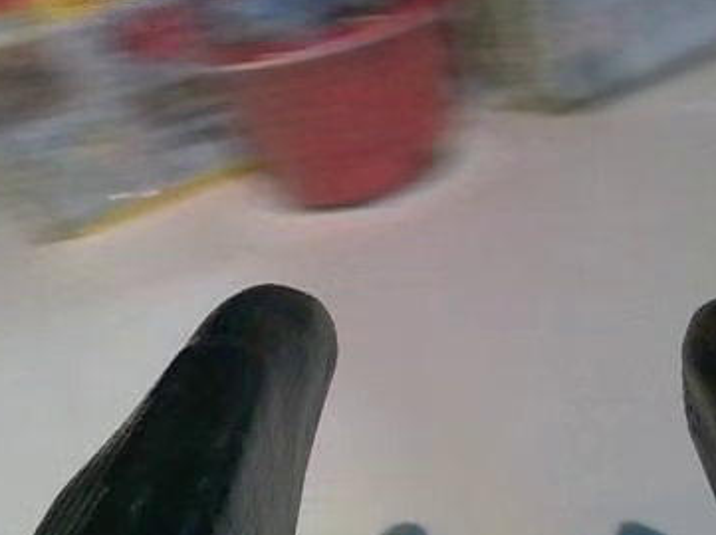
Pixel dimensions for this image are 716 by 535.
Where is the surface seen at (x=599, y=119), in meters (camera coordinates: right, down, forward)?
(0.120, -0.073, 0.386)

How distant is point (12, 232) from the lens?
0.499m

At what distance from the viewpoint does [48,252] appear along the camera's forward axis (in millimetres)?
452

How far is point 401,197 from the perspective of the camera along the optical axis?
14.92 inches

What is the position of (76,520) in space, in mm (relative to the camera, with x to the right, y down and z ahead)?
(-22, 20, 66)

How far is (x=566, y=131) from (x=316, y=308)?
1.016 ft

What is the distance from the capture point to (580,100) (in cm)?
39.9

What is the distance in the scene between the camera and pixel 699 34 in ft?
1.321

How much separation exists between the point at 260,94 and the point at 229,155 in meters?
0.112

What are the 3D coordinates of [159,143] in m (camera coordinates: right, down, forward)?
(-0.106, -0.067, 0.449)

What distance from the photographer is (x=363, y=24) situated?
1.129ft

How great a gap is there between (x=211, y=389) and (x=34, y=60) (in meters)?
0.389

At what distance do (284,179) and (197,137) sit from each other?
92 mm

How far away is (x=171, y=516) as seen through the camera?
0.207ft

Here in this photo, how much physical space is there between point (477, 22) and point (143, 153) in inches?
7.57

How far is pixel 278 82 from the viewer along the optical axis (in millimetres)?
348

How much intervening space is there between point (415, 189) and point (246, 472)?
318 millimetres

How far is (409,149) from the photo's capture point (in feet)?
1.235
